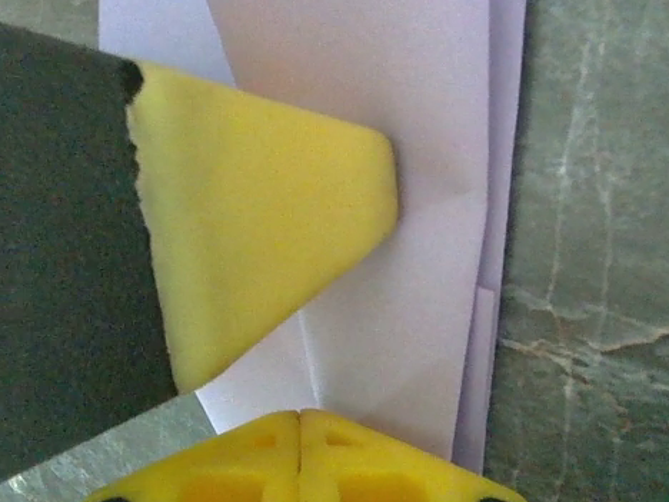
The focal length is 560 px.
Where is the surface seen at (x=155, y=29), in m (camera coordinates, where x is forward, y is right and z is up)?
(0.114, -0.038, 0.047)

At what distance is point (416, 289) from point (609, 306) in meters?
0.026

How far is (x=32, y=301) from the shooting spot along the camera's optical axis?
52 millimetres

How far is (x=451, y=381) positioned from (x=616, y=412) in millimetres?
22

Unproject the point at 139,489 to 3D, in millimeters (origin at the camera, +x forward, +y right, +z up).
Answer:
(66, -23, -28)

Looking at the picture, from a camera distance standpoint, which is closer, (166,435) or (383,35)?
(383,35)

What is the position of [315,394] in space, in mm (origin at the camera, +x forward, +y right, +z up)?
(100, -4, -25)

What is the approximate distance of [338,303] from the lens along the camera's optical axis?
94 millimetres

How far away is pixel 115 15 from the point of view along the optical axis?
12.1cm

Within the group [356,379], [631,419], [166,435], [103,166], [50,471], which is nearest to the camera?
[103,166]

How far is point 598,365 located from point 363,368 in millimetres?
35

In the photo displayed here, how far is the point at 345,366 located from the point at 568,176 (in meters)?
0.046

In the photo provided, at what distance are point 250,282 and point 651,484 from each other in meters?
0.056

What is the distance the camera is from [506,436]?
0.083 metres

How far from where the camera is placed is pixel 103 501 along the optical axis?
63mm

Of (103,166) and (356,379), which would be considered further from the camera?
(356,379)

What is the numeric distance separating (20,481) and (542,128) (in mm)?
206

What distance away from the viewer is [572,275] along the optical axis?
0.074 meters

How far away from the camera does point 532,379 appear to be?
8.0cm

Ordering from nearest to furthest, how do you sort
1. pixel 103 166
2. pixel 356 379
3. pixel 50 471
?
pixel 103 166, pixel 356 379, pixel 50 471

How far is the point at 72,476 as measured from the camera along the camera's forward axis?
168 millimetres

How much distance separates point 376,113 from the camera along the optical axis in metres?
0.085

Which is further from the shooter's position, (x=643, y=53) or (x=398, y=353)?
(x=398, y=353)
